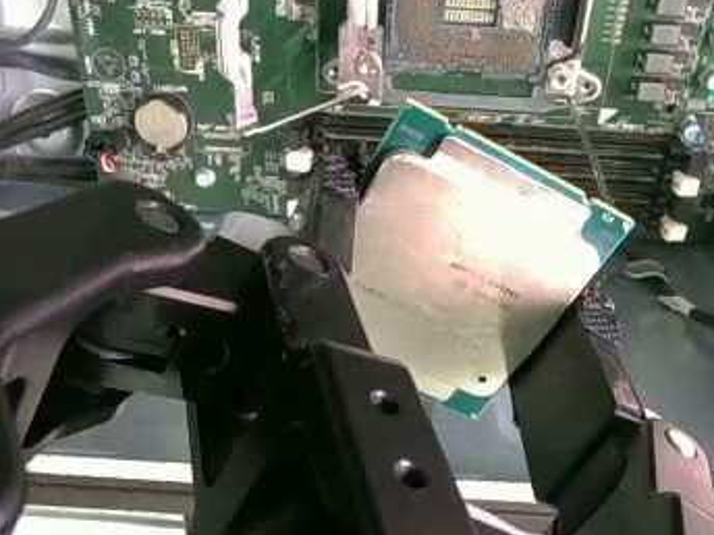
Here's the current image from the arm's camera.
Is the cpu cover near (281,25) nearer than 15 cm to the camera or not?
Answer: no
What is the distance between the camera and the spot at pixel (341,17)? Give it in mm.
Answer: 299 mm
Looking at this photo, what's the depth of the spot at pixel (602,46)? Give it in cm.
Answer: 29.7 cm
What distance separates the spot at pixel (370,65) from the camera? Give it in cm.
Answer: 30.2 cm
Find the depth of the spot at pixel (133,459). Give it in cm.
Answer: 21.7 cm
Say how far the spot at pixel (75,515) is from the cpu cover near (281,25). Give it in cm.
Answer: 18.0 cm
